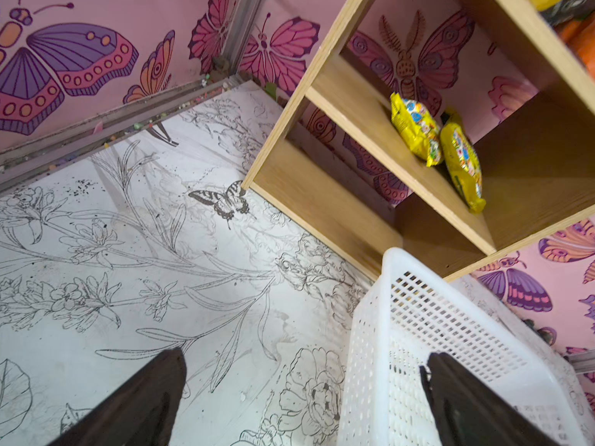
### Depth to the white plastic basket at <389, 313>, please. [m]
~0.274 m

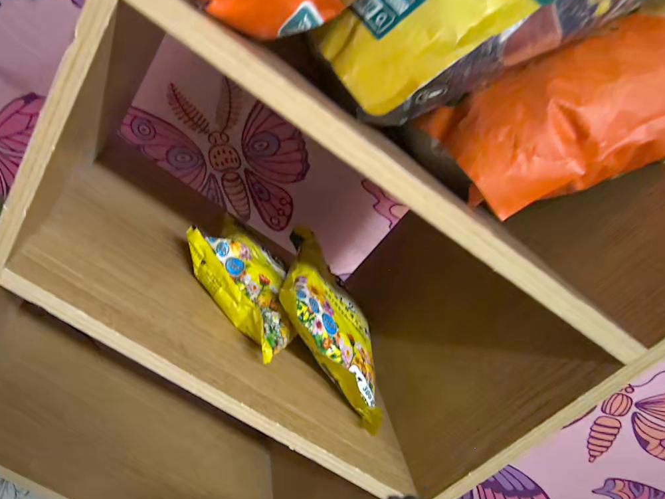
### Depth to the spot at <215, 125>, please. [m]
~0.482 m

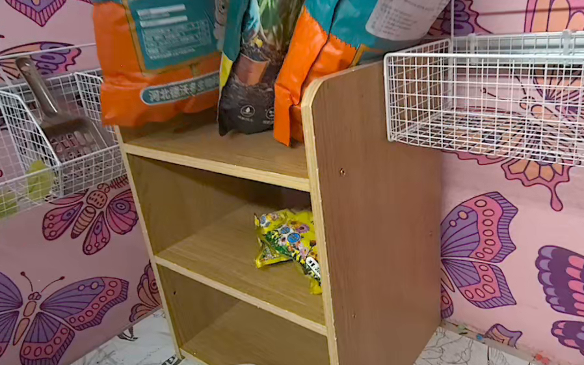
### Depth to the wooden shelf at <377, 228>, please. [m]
~0.465 m

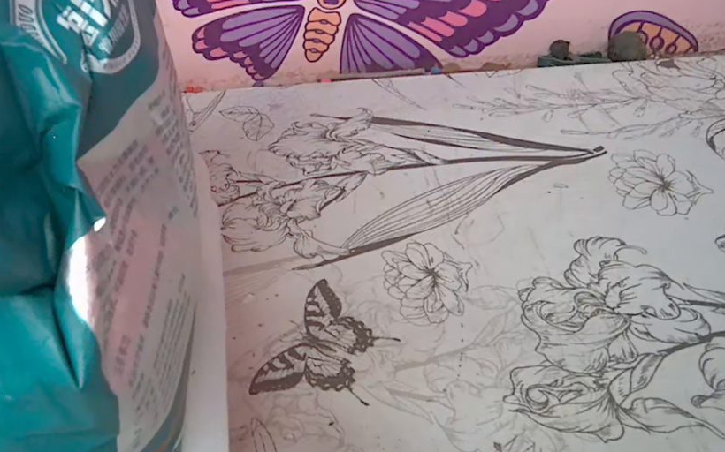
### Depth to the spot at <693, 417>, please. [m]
~0.351 m

